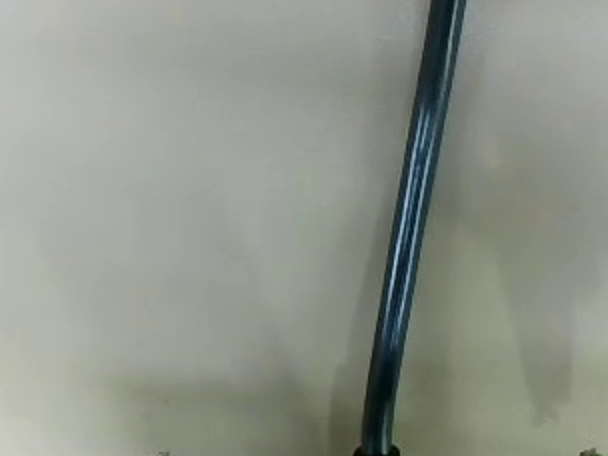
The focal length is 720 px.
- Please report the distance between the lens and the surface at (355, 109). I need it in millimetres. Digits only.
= 146
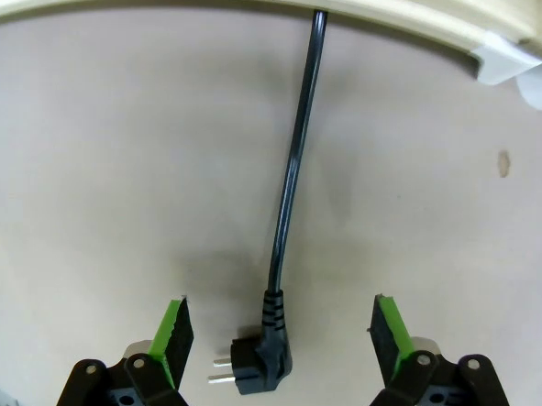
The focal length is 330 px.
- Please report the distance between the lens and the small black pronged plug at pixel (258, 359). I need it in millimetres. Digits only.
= 180
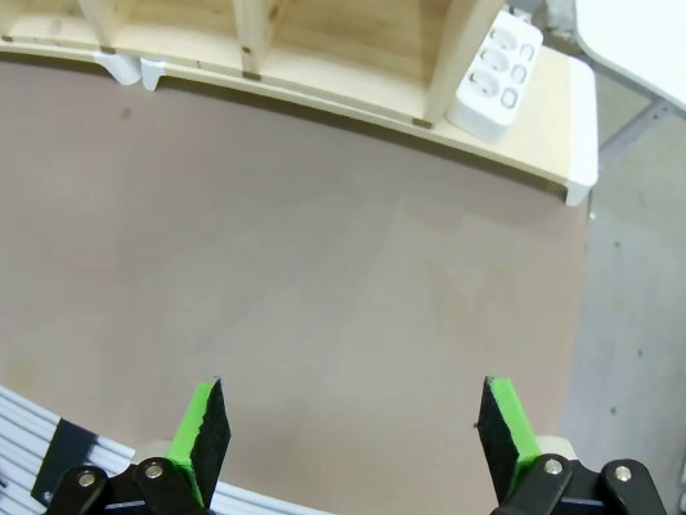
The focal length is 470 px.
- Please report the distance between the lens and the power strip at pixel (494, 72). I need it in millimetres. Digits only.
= 472
